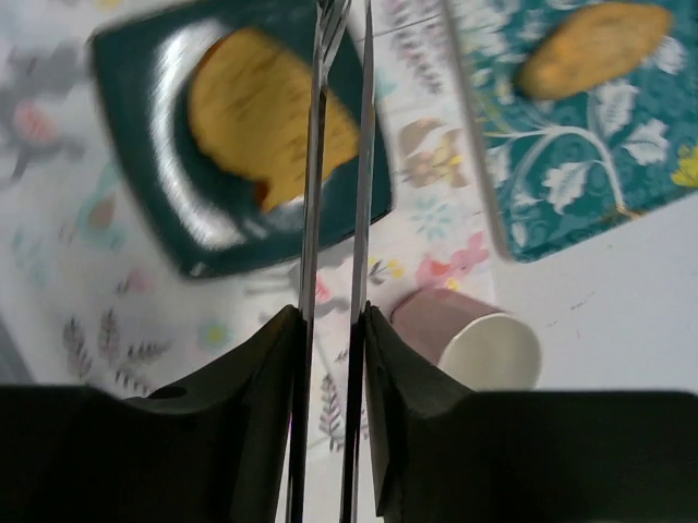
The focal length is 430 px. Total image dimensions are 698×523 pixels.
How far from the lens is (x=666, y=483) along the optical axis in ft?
0.099

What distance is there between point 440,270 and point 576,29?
21.9cm

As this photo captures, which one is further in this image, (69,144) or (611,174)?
(611,174)

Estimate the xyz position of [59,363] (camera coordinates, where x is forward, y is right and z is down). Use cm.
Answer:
(30.7, -21.1, 6.9)

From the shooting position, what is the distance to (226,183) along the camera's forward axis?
30.3cm

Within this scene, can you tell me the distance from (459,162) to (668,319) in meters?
0.323

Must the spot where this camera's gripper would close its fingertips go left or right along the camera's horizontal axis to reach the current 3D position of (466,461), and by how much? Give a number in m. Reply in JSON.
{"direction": "right", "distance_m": 0.017}

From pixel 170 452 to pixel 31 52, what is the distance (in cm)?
33.0

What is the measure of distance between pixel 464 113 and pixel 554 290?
197 mm

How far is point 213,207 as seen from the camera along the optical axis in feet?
0.995

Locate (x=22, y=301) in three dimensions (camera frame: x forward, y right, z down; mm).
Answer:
(294, -228, 23)

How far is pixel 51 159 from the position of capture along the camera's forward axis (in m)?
0.285

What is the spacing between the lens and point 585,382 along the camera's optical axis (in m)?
0.458

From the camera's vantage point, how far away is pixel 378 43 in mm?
333

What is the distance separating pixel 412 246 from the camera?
370 millimetres

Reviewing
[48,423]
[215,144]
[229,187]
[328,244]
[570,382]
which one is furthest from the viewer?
[570,382]

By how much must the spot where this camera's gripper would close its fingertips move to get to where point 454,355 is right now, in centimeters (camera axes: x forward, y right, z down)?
(12.6, 7.4, 4.0)

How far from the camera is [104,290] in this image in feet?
1.008

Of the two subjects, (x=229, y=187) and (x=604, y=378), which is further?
(x=604, y=378)

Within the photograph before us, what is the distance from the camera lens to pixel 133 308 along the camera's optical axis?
315 mm

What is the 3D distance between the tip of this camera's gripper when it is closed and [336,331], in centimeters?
21.7

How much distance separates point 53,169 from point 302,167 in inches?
6.62

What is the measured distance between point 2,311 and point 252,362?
0.294m

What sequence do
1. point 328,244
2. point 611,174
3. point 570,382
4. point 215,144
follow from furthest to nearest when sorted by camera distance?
point 570,382, point 611,174, point 328,244, point 215,144

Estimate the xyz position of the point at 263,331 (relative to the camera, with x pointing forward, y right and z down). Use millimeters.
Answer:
(117, -24, 18)

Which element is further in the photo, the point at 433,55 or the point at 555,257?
the point at 555,257

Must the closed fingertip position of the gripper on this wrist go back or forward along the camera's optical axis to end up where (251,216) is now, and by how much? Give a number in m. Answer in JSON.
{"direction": "forward", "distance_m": 0.162}
